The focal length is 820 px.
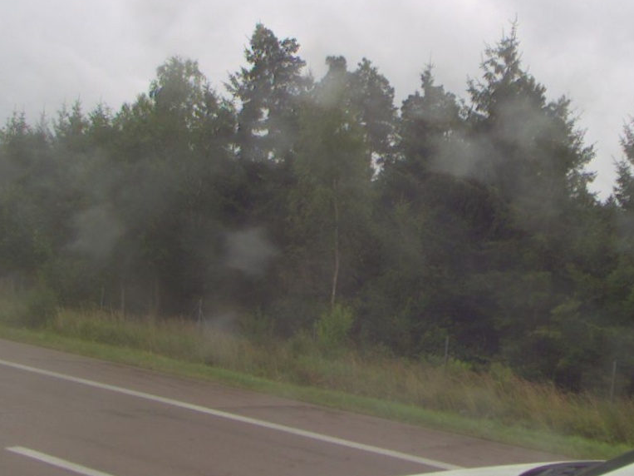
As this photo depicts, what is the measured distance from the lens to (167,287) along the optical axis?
3575cm

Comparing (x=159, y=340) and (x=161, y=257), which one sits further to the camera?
(x=161, y=257)

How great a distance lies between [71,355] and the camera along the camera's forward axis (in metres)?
16.6

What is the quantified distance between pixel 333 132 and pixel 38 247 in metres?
15.9

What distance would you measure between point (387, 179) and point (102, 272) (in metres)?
18.0

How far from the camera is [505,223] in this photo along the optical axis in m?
29.6

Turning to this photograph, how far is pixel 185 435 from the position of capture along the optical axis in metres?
8.84

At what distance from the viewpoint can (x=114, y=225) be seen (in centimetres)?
3363

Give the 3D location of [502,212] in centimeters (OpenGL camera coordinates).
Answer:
(657, 86, -2873)

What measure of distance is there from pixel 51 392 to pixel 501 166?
2383 cm

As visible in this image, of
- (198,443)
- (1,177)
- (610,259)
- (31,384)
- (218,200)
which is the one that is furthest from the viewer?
(1,177)

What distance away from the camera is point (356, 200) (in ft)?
95.3

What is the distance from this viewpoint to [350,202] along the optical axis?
2909 centimetres

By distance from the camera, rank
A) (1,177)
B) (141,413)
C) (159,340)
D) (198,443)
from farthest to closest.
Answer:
(1,177), (159,340), (141,413), (198,443)

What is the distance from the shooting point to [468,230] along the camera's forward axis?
31868mm

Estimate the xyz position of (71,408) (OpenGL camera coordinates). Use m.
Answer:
(-2.90, -1.95, -9.87)

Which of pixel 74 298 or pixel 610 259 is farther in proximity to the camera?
pixel 74 298

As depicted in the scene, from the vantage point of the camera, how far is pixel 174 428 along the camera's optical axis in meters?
9.10

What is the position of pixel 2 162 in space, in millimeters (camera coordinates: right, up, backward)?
(-18281, 4106, -50280)

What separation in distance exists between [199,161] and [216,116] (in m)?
2.10

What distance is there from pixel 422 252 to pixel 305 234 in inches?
351

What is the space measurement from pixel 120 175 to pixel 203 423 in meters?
24.9

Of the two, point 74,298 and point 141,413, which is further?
point 74,298
